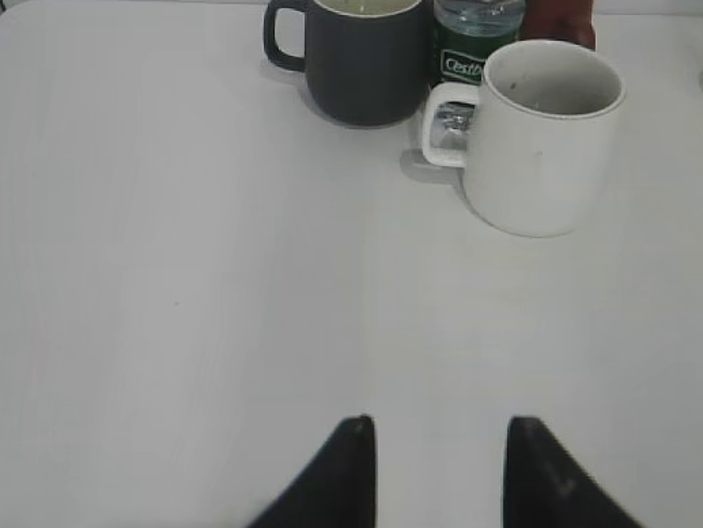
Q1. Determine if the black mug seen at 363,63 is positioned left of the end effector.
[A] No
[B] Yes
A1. B

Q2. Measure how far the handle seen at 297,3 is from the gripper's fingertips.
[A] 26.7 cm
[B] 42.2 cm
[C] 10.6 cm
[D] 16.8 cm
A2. B

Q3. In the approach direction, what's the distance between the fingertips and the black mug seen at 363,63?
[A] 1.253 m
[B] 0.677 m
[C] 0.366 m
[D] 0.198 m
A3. C

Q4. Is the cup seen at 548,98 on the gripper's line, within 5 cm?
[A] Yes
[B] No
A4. B

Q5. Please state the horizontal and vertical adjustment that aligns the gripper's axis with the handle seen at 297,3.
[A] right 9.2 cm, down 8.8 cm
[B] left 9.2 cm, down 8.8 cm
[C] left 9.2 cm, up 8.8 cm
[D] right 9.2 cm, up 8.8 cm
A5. C

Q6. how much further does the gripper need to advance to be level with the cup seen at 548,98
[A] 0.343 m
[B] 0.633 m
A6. A

